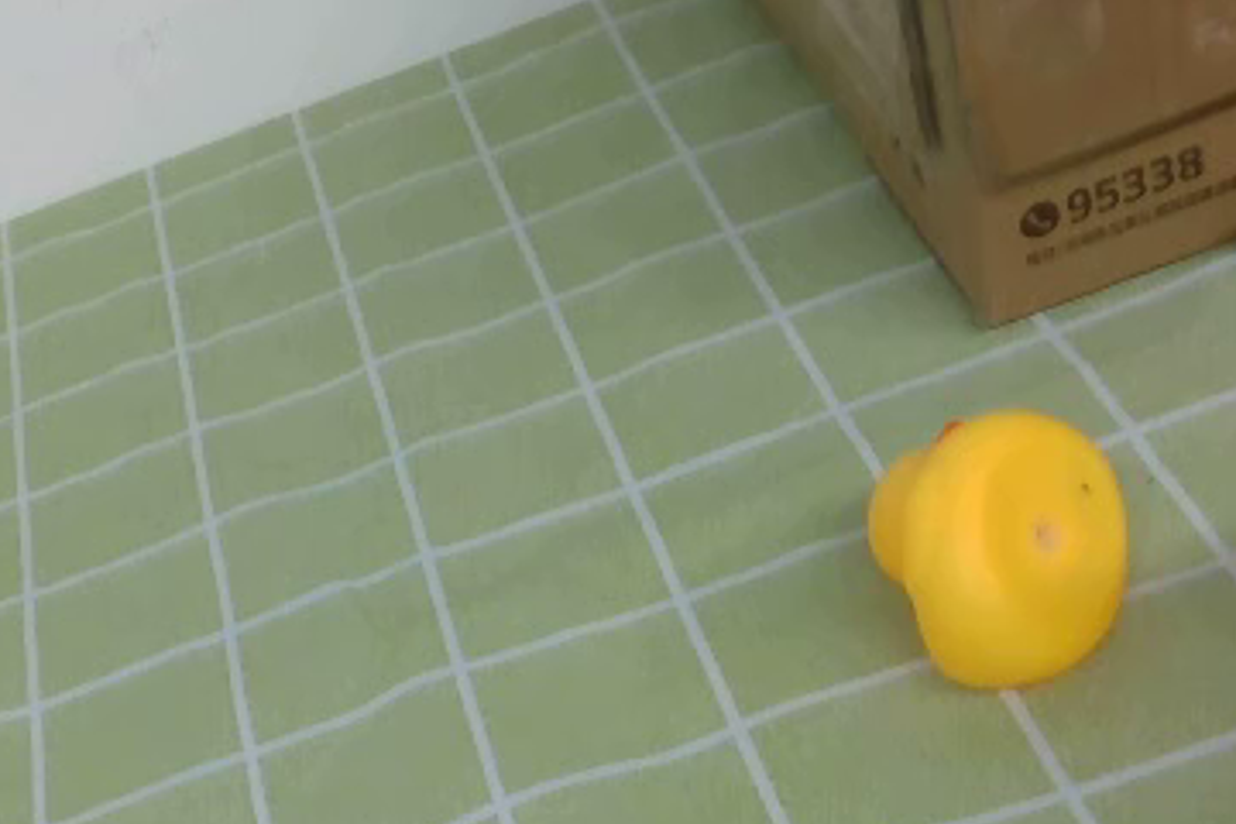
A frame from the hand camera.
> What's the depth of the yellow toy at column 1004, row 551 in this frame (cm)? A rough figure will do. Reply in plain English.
From where the picture was taken, the yellow toy at column 1004, row 551 is about 36 cm away.
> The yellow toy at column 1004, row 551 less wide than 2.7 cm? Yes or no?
no
